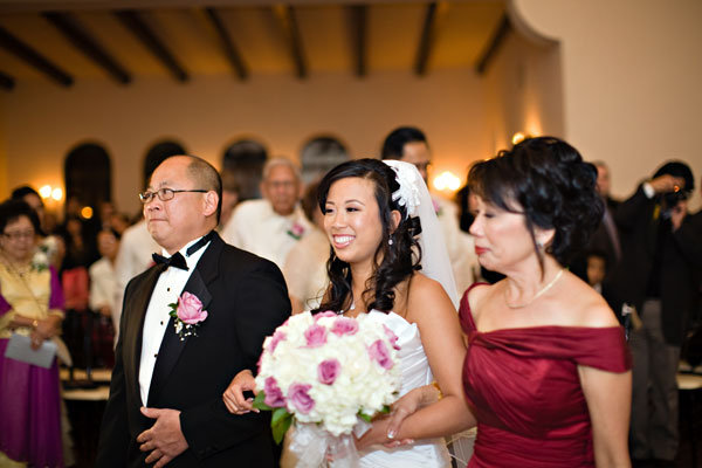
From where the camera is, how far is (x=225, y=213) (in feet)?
19.3

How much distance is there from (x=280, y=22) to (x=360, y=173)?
1011cm

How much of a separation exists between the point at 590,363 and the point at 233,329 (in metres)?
1.34

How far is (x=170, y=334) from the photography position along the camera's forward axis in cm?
260

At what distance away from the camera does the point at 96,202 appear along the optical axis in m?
16.0

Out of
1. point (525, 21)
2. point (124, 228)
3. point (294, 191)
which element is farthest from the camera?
point (124, 228)

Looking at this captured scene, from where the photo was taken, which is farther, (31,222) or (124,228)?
(124,228)

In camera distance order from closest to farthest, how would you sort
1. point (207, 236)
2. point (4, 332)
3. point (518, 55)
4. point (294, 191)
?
point (207, 236) → point (4, 332) → point (294, 191) → point (518, 55)

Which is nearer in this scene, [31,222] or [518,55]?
[31,222]

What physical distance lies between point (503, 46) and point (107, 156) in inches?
365

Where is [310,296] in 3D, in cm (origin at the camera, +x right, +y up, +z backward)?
(-25, -38, -423)

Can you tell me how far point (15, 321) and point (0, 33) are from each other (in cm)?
965

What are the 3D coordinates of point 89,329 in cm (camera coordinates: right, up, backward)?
(-224, -82, -590)

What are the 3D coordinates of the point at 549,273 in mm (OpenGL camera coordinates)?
(577, -114, -2008)

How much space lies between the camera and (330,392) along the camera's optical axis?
1857 millimetres

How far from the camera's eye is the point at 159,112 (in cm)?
1608

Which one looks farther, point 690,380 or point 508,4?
point 508,4

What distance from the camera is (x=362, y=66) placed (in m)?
14.9

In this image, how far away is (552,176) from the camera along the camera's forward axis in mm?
1925

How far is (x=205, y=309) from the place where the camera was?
260 cm

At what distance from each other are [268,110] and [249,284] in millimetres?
13918

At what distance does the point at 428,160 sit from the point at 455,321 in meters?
1.81

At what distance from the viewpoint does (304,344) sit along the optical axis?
1.96m
